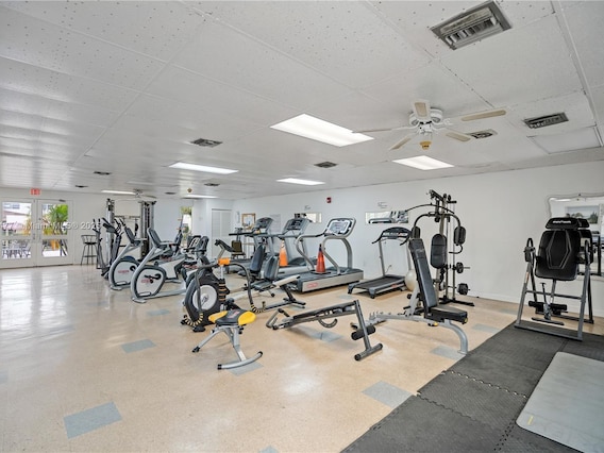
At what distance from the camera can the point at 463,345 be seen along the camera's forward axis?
325 centimetres

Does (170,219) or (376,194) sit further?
(170,219)

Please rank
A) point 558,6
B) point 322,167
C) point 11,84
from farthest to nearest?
point 322,167
point 11,84
point 558,6

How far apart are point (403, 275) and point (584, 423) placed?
481cm

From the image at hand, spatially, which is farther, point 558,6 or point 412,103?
point 412,103

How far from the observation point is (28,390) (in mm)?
2504

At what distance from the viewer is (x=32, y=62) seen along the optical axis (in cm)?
200

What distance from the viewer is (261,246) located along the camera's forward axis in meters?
5.93

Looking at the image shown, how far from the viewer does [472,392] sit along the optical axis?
8.24ft

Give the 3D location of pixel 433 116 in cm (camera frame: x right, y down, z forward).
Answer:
(116, -97, 276)

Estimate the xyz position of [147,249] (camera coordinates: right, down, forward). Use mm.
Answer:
(-4349, 641, 8876)

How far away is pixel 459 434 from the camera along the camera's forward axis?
6.61 ft

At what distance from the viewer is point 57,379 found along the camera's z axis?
106 inches

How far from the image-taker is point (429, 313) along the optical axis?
3.53 metres

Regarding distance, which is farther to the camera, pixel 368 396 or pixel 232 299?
pixel 232 299

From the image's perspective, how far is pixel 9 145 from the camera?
13.3ft

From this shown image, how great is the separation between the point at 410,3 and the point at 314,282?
17.0 ft

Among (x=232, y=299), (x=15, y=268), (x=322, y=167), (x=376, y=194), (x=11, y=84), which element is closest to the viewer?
(x=11, y=84)

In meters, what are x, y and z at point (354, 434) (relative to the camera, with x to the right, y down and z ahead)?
(0.34, 1.33, 2.00)

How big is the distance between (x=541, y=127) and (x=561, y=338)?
2.52 meters

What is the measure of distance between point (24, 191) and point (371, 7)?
39.0 feet

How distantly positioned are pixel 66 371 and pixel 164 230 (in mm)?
9942

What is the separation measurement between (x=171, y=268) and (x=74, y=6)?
6787mm
